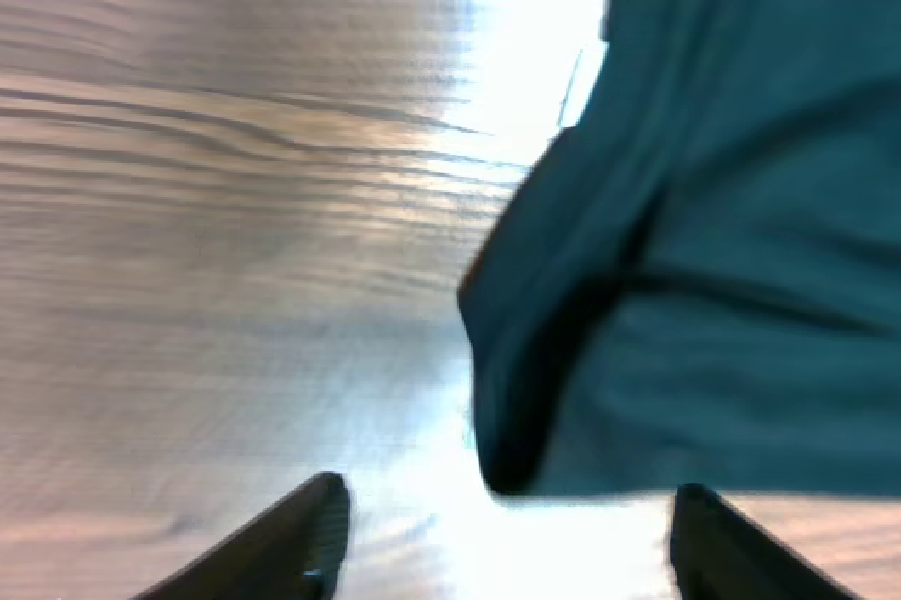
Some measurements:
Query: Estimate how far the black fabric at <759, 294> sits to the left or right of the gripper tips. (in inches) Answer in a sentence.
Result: Centering the tool tip on the black fabric at <759, 294> calls for a sideways translation of 3.8 inches right.
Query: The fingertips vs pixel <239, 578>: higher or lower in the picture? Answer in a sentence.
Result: In the picture, the fingertips appear higher than pixel <239, 578>.
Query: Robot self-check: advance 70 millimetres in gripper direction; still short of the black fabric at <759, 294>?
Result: Yes.
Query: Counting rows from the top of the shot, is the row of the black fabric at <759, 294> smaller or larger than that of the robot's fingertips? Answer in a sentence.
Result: The row number is smaller for the black fabric at <759, 294>.
